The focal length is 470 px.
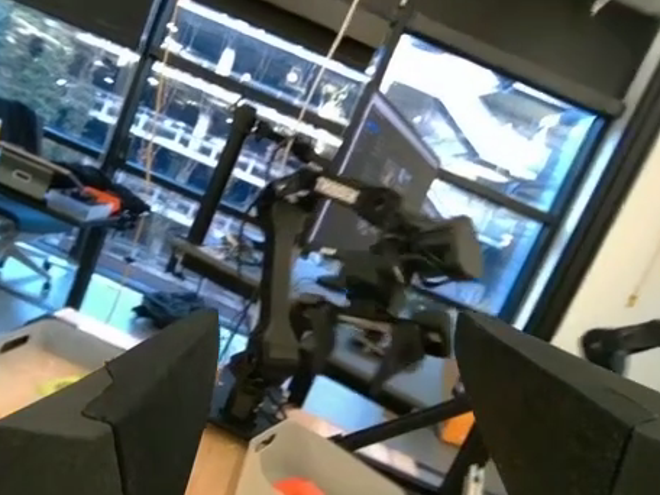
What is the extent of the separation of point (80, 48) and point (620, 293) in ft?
13.321

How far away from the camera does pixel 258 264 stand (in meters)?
1.312

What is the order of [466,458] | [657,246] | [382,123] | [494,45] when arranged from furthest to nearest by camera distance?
[494,45]
[657,246]
[382,123]
[466,458]

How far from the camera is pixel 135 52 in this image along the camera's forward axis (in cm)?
335.3

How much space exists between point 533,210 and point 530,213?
0.095 ft

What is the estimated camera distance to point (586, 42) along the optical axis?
10.951 feet

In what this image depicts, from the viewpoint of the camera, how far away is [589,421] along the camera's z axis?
6.6 centimetres

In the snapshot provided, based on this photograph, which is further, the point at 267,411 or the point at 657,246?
the point at 657,246

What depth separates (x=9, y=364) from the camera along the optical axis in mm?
601

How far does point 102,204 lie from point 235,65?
1.775 metres

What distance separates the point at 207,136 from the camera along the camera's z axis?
347.3cm

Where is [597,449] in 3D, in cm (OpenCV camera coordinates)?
(3.6, 2.7, 6.5)

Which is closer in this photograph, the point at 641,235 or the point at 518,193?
the point at 641,235

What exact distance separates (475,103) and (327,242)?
2884mm

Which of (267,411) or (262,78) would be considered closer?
(267,411)

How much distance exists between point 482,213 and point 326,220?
2.853m

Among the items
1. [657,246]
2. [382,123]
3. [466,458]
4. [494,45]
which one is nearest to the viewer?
[466,458]

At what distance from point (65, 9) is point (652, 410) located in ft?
13.624

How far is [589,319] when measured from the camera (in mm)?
3002

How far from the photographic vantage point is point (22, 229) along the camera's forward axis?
286.4cm

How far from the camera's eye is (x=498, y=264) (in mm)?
3675

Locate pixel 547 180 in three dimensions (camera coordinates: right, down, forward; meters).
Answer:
(1.604, -0.498, 3.599)

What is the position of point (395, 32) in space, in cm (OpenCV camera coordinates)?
(45.7, -151.7, 335.6)
